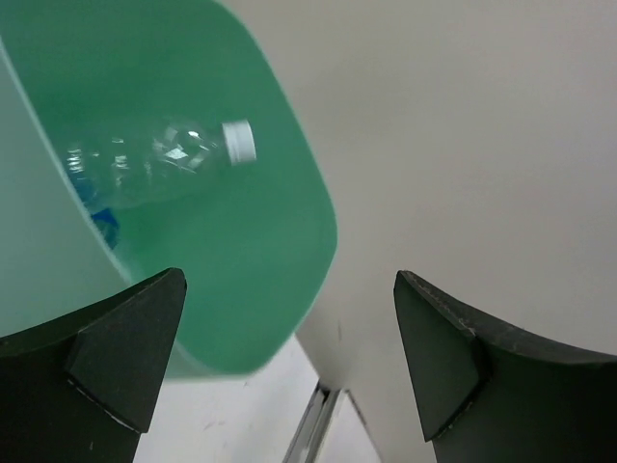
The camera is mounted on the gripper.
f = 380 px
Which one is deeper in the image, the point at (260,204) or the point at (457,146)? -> the point at (457,146)
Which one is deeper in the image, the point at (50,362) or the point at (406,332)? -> the point at (406,332)
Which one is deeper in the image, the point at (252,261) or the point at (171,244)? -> the point at (171,244)
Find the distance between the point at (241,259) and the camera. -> approx. 335 mm
